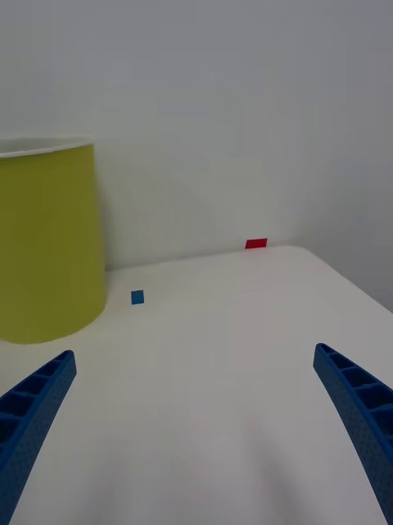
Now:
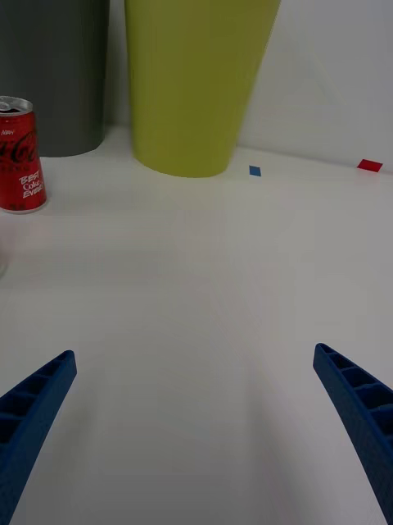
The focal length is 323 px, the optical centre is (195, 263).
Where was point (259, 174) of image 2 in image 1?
[142, 300]
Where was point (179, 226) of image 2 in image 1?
hidden
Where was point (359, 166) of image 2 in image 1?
[245, 247]
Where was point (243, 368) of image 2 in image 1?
out of view
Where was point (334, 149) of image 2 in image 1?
[216, 240]
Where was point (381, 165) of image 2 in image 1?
[266, 239]
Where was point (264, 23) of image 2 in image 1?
[75, 175]
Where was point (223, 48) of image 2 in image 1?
[36, 213]
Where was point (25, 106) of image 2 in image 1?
out of view
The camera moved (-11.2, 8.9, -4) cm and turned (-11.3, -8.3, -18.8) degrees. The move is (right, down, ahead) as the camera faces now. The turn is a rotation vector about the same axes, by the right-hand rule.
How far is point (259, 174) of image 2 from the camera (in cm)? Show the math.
Match in image 1: (142, 300)
Lens distortion: small
Corrected for the turn = (142, 300) rotated by (11.3, 8.3, 18.8) degrees = (190, 226)
Disparity in x = 190 − 259 = -69 px
Pixels from centre = 190 − 195 = -5 px
Depth = (focal length × move right − pixels from centre × move ahead) / disparity = (323 × (-11.2) − (-5) × (-4)) / (-69) = (-3617.6 − 20) / (-69) = -3637.6 / (-69) = 52.7 cm
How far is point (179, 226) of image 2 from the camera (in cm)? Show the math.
Match in image 1: hidden, so can't triangulate
Depth by eye ≈ 37.5 cm
